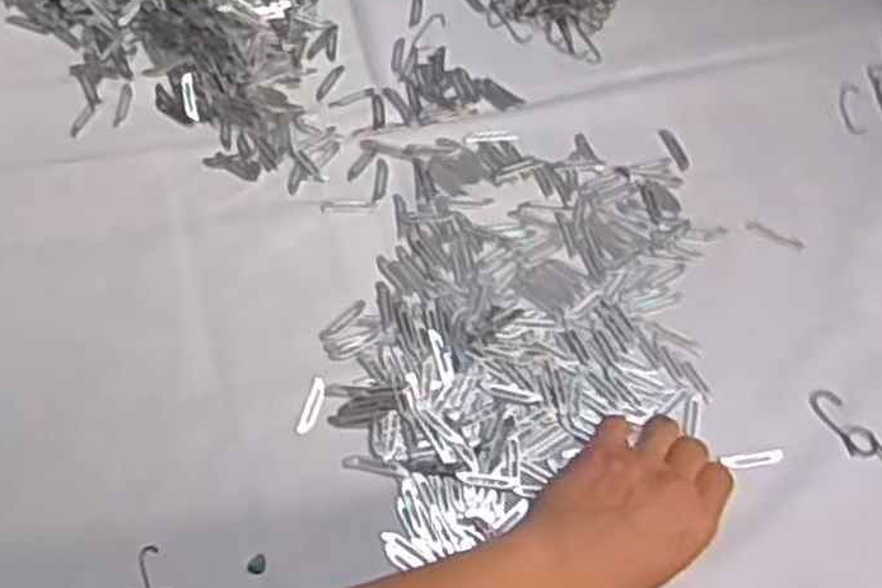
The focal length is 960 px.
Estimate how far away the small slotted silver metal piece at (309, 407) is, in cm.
54.4
